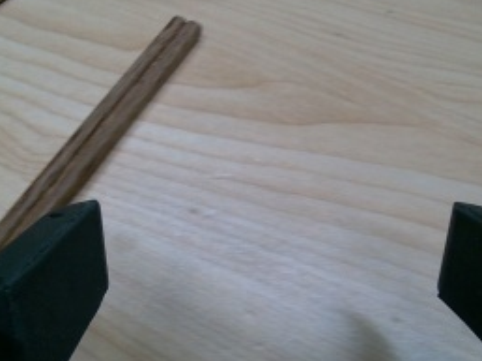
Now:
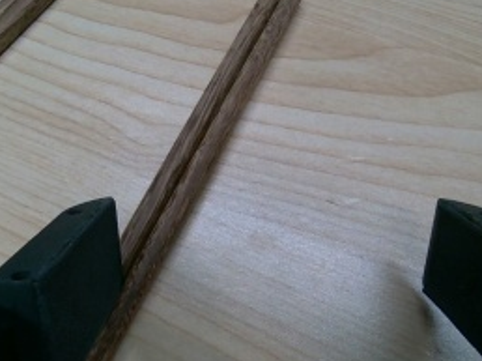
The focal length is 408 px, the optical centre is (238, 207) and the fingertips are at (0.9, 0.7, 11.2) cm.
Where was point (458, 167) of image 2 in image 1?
[312, 187]
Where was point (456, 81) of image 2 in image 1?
[326, 113]
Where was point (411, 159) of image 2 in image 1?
[272, 179]
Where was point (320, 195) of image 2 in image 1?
[184, 205]
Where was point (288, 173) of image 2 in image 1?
[159, 184]
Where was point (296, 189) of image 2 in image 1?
[163, 199]
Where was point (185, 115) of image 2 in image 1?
[75, 127]
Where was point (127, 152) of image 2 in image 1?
[18, 158]
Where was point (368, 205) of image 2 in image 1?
[225, 216]
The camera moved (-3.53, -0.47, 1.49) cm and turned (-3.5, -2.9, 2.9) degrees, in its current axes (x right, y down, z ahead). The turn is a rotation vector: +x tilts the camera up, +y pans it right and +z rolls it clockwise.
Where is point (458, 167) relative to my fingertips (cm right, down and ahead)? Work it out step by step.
Match in image 1: (312, 187)
Lens distortion: small
With the camera's turn undone = (312, 187) rotated by (3.5, 2.9, -2.9) degrees = (332, 157)
Parallax in x = 332 - 458 = -126 px
Pixels from centre = 332 - 238 = 94 px
Depth = (focal length * move right - pixels from centre * move ahead) / parallax = (408 * (-3.53) - 94 * 1.49) / (-126) = (-1440.24 - 140.06) / (-126) = -1580.3 / (-126) = 12.5 cm
Right of the camera = (x - centre x) * depth / focal length = (458 - 238) * 12.5 / 408 = 6.7 cm
Down from the camera = (y - centre y) * depth / focal length = (167 - 207) * 12.5 / 408 = -1.2 cm
Offset = (right, down, depth) - fingertips = (6.7, -1.2, 12.5) - (0.9, 0.7, 11.2) = (5.8, -1.9, 1.3) cm
Is that point where the fingertips would close? no
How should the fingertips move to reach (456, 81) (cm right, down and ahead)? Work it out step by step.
Match in image 1: (326, 113)
Lens distortion: small
With the camera's turn undone = (326, 113) rotated by (3.5, 2.9, -2.9) degrees = (344, 80)
Parallax in x = 344 - 456 = -112 px
Pixels from centre = 344 - 238 = 106 px
Depth = (focal length * move right - pixels from centre * move ahead) / parallax = (408 * (-3.53) - 106 * 1.49) / (-112) = (-1440.24 - 157.94) / (-112) = -1598.18 / (-112) = 14.3 cm
Right of the camera = (x - centre x) * depth / focal length = (456 - 238) * 14.3 / 408 = 7.6 cm
Down from the camera = (y - centre y) * depth / focal length = (81 - 207) * 14.3 / 408 = -4.4 cm
Offset = (right, down, depth) - fingertips = (7.6, -4.4, 14.3) - (0.9, 0.7, 11.2) = (6.7, -5.1, 3.1) cm
Is that point where the fingertips would close? no
